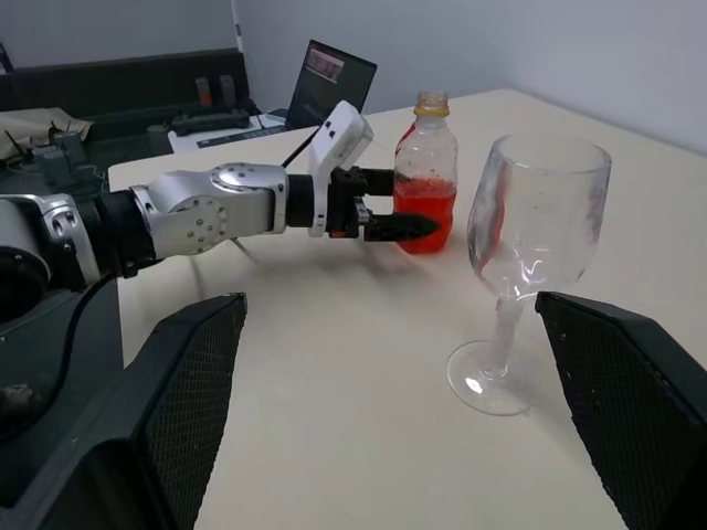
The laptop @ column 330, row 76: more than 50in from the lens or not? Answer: no
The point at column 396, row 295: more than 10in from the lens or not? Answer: yes
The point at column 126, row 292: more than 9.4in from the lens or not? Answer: yes
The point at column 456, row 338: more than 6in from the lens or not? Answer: yes
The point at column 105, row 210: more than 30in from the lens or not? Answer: no
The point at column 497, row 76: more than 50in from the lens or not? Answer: no
